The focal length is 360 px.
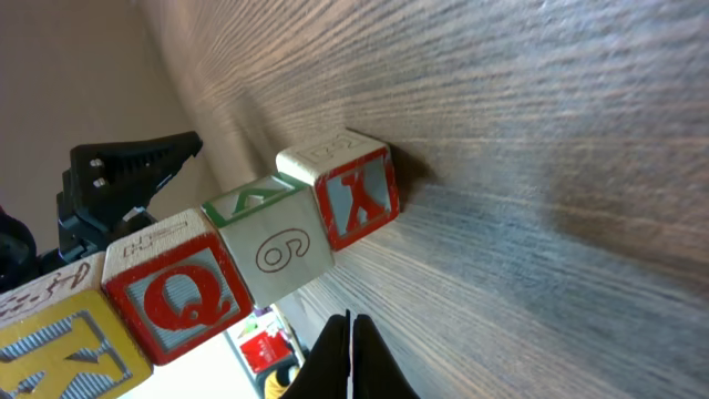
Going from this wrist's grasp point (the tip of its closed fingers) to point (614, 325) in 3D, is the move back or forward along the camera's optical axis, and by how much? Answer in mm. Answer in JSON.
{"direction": "back", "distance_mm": 19}

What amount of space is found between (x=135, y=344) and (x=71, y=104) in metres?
0.633

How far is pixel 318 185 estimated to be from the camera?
0.356ft

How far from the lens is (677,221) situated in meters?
0.058

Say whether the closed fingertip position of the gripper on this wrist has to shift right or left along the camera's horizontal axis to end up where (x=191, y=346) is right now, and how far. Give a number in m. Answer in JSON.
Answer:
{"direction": "left", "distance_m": 0.045}

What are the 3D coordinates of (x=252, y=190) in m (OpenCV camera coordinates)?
(-0.032, -0.003, 0.116)

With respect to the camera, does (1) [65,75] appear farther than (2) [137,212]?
Yes

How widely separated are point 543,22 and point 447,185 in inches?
1.96

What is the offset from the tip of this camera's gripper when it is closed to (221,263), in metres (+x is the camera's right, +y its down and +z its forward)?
(-0.036, -0.017, 0.004)

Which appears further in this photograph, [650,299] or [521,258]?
[521,258]

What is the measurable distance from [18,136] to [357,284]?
614mm

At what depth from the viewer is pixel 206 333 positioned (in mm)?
102

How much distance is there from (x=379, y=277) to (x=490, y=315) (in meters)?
0.072

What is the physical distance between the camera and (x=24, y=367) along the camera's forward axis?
8.1 cm

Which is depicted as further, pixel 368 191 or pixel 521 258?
pixel 368 191

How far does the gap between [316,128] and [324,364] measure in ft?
0.391

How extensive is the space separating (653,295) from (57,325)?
126 mm

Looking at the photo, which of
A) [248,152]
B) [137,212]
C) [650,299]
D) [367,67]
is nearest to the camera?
[650,299]

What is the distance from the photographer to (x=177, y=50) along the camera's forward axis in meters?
0.403

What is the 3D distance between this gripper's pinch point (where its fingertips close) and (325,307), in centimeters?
24.3

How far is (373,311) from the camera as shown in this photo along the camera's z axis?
0.212 meters

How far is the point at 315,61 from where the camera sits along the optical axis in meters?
0.138

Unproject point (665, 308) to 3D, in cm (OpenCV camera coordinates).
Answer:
(5.8, 2.0, 6.5)

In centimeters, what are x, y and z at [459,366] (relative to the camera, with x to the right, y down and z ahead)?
(4.5, 6.9, 14.8)

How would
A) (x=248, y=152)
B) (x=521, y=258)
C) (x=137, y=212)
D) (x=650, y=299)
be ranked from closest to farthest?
(x=650, y=299) < (x=521, y=258) < (x=137, y=212) < (x=248, y=152)

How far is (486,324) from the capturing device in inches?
4.60

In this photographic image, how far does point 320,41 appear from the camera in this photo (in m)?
0.128
